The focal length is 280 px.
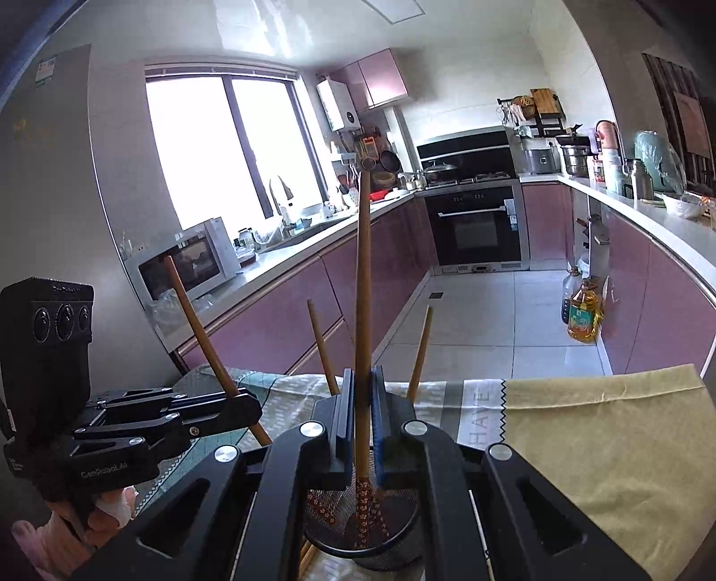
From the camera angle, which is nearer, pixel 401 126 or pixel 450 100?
pixel 450 100

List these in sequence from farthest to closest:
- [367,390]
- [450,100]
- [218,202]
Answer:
[450,100] → [218,202] → [367,390]

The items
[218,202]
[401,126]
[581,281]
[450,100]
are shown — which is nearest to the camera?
[581,281]

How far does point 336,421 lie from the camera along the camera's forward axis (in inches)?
3.25

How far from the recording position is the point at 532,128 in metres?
1.68

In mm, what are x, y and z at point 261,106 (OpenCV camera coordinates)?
(-766, -1580, 1599)

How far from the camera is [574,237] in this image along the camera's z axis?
145.8cm

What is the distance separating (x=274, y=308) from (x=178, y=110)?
1.41m

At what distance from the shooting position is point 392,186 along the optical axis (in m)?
2.47

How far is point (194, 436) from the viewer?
10.7cm

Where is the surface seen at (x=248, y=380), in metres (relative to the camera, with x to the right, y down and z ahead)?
(-0.201, 0.127, 0.455)

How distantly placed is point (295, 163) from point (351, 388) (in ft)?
7.53

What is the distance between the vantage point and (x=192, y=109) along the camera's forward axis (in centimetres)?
111.4

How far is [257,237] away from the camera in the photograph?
1497 millimetres

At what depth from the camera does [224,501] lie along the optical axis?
1.87 inches

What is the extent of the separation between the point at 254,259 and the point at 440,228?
1.58 metres

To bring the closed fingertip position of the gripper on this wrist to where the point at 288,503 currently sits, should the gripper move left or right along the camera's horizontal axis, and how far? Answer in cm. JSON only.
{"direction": "left", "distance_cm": 1.8}

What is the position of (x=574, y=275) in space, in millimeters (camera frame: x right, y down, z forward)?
(1217, -195, 1203)

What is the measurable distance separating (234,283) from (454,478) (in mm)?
976

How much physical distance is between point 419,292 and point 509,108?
6.358 ft

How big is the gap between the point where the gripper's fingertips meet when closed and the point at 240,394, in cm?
6.4

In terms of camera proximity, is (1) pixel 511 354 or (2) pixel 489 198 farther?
(2) pixel 489 198

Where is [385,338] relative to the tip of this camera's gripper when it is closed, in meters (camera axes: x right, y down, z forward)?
(0.154, 0.145, 1.552)

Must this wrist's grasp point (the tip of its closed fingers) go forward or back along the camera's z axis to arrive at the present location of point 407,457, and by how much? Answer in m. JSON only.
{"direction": "back", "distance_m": 0.058}

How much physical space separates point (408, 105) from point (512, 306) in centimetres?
213.6

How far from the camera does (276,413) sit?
37.2 cm

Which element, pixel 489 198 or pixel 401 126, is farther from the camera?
pixel 401 126
